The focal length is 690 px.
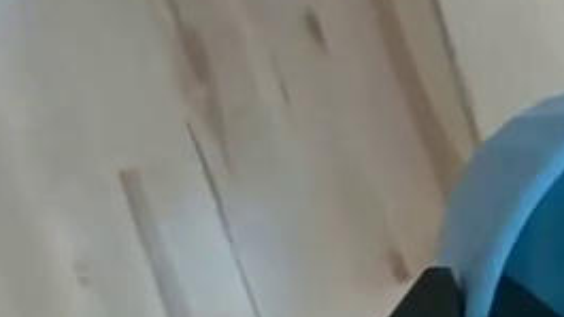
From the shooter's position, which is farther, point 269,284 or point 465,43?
point 269,284

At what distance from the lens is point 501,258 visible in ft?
0.28

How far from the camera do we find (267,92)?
39.8 centimetres

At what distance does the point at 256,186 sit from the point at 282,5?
0.10 metres

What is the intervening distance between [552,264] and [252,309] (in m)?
0.25

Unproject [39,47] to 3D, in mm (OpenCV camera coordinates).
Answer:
(-128, -60, 407)

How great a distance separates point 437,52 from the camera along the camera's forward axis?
0.39 meters

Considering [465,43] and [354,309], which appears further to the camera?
[354,309]

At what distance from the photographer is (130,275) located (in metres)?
0.39

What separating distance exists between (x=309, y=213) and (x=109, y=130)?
0.385ft

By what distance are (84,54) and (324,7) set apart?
134mm

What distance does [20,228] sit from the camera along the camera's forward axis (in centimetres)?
39.9

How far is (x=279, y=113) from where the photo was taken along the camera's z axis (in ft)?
1.30

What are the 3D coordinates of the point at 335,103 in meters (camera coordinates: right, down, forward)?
(0.031, -0.031, 0.395)

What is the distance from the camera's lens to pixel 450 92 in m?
0.39

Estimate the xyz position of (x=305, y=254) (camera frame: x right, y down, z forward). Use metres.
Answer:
(0.014, 0.053, 0.389)

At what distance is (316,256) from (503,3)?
190mm

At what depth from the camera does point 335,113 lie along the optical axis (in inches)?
15.53

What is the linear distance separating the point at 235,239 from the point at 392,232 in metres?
0.09

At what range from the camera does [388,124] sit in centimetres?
39.2

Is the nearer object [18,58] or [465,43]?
[465,43]
